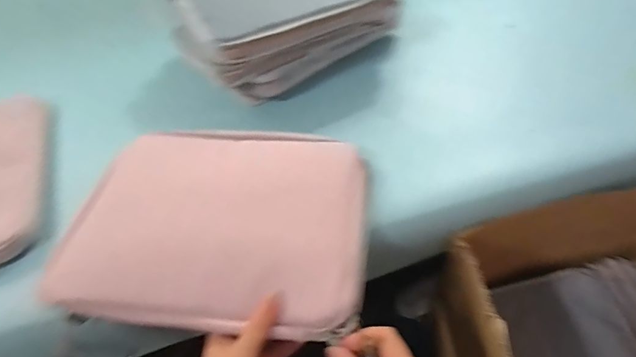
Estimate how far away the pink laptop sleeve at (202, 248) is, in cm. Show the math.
Endpoints: (46, 266), (363, 297)
Physical size ≈ 32.7 cm
Size in the image = √((363 − 46)² + (297 − 266)²) = 319 px
Focal length ≈ 390 px
Depth = focal length × physical size ÷ size in the image = 390 × 32.7 ÷ 319 = 40.0 cm
